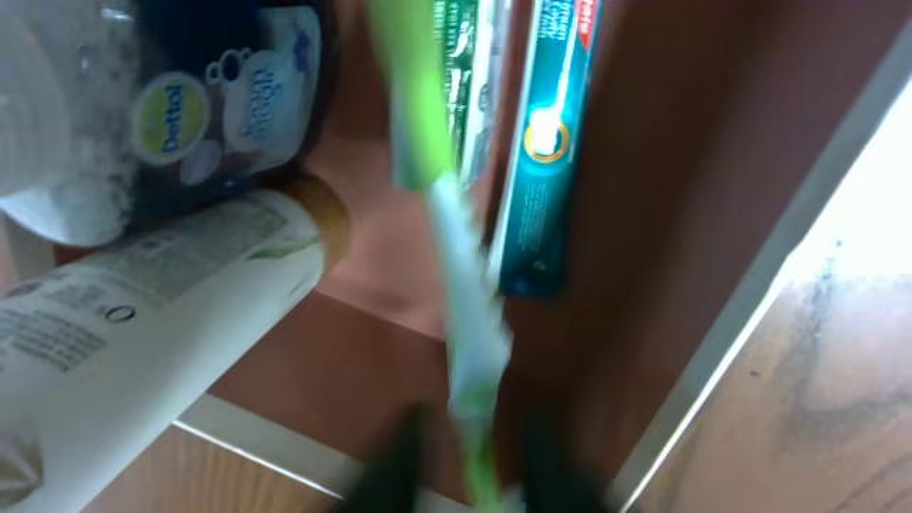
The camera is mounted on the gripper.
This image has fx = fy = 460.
In the wrist-mounted camera's picture, how far above or below the tool's aim does the green box at (469, 71) appear?
1: 6.1 cm up
2: 6.1 cm down
1
Determine the left-right offset of the green box at (469, 71) from the fingertips.
0.4 cm to the right
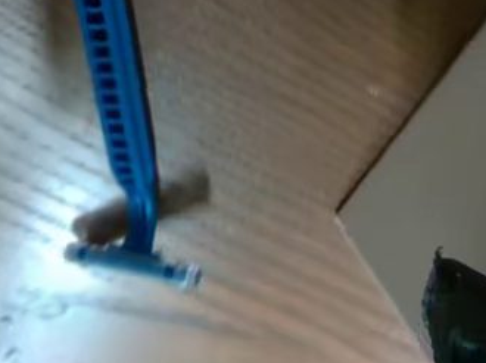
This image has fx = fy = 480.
In the wrist-mounted camera's picture, how far above or below the tool's aim does the blue razor at (112, 74) appear?
1: 2.7 cm down
2: 2.7 cm up
2
Determine the left-right offset of the blue razor at (112, 74) from the fingertips.
1.9 cm to the left
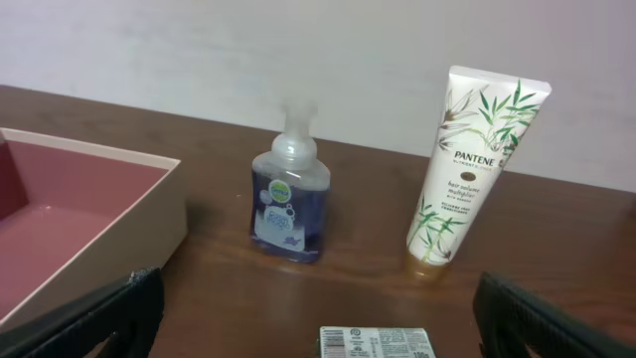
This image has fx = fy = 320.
In the wrist-mounted camera's picture, how far above or below the tool's aim does the pack appear?
1: 14.3 cm up
2: 14.3 cm down
2
Determine the left-right offset of the pack from the fingertips.
1: 4.6 cm to the left
2: 4.6 cm to the right
2
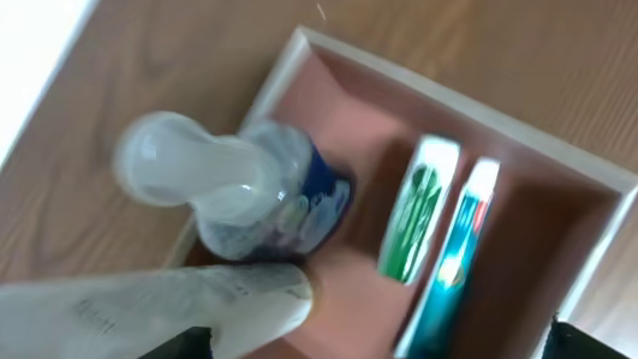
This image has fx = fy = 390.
Determine the left-right offset of the teal tube at (449, 285) from the fingertips.
1: 5.3 cm to the left
2: 5.3 cm to the right
2
